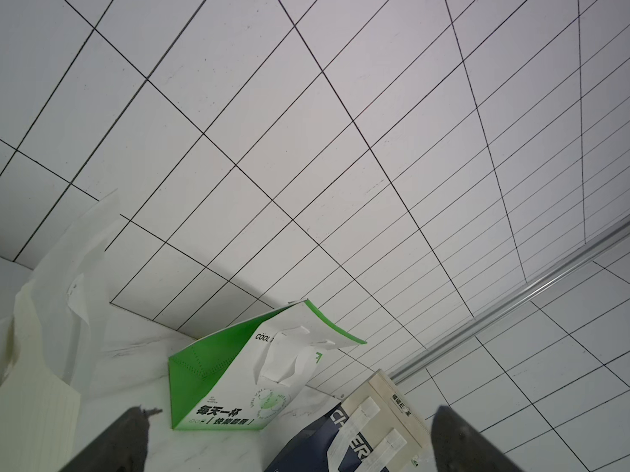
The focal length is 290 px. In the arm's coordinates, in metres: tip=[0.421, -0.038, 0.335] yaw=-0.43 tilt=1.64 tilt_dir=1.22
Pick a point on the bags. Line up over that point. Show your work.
Bags: pixel (239, 388)
Going straight down, the gripper lands: below the picture
Offset right in the picture ≈ 0.137 m
Offset up in the picture ≈ 0.267 m
Picture right, in the arm's axes = (cos(yaw), sin(yaw)) = (cos(-0.43), sin(-0.43)) = (0.909, -0.417)
Picture up, in the arm's axes = (-sin(yaw), cos(yaw)) = (0.417, 0.909)
Move = offset right × picture right + offset up × picture up = 0.137 × (0.909, -0.417) + 0.267 × (0.417, 0.909) = (0.236, 0.186) m
Target = tip + move = (0.421, -0.038) + (0.236, 0.186) = (0.657, 0.148) m
Distance to move = √(0.236² + 0.186²) = 0.300 m
Lined up before moving (within 0.02 m)? 0.300 ≥ 0.02, so no
